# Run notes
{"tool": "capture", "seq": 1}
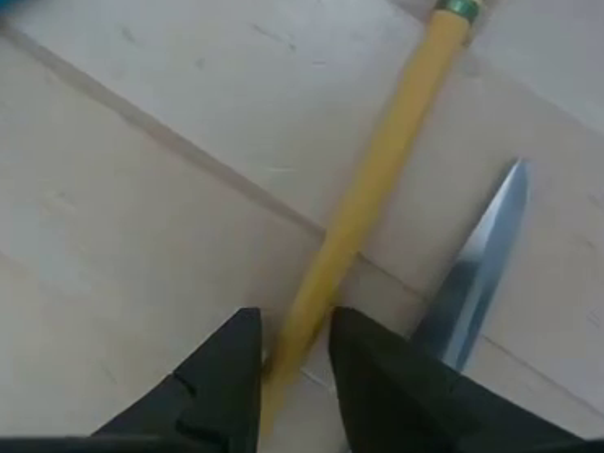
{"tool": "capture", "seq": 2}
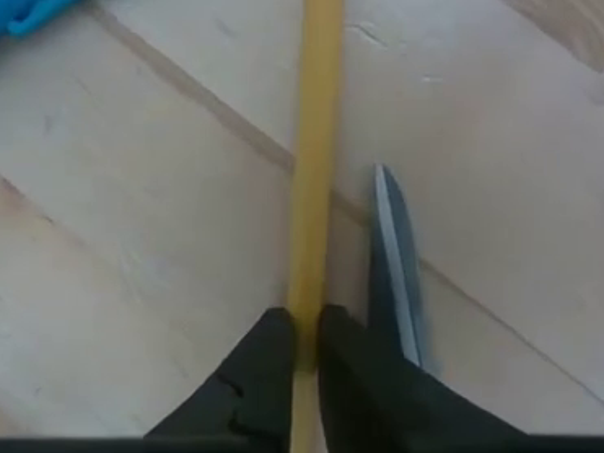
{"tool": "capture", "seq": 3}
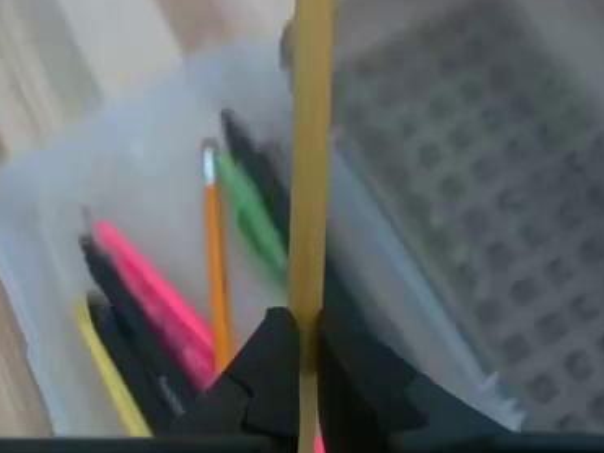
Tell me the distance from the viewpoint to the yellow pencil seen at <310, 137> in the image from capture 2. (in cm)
Close to 10.1 cm.
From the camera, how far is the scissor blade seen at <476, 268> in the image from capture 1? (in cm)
Approximately 10.8 cm.
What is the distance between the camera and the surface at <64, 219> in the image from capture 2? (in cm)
It's 11.2 cm away.
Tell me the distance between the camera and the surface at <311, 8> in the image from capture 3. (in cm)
It's about 9.3 cm away.
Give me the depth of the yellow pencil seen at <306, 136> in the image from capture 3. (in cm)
Depth: 9.8 cm.
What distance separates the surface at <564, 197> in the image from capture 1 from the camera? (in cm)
Maybe 10.7 cm.
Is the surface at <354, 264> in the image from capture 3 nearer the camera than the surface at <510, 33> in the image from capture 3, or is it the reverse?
Pretty sure it's the surface at <354, 264> in the image from capture 3.
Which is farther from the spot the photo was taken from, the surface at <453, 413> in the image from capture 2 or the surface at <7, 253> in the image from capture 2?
The surface at <7, 253> in the image from capture 2 is deeper.
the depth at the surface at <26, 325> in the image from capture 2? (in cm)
About 11.9 cm.
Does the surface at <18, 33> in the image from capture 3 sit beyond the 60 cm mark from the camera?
nope
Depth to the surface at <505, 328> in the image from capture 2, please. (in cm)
It's roughly 10.8 cm from the lens.
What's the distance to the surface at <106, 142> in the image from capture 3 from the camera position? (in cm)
Close to 24.4 cm.
